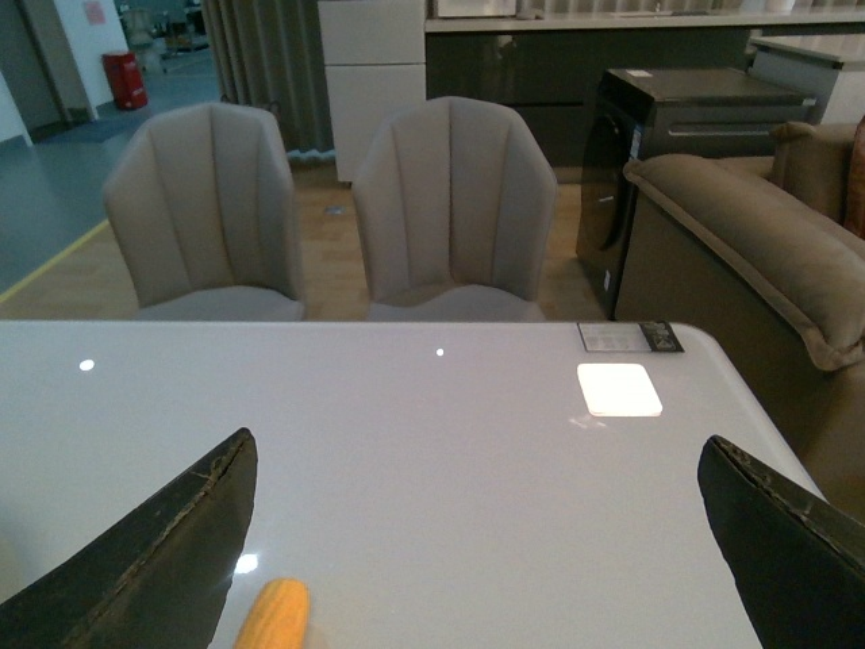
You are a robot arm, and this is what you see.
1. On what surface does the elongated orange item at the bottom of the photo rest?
It rests on a glossy, light-coloured tabletop.
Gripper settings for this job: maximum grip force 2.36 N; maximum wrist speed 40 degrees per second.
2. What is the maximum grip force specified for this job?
2.36 N.
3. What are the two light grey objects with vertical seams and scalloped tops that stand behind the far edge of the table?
They are two upholstered chairs.
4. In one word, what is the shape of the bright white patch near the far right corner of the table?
Square.
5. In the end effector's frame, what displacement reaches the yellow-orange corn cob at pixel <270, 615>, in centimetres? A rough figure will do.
left: 12cm; down: 30cm; forward: 15cm
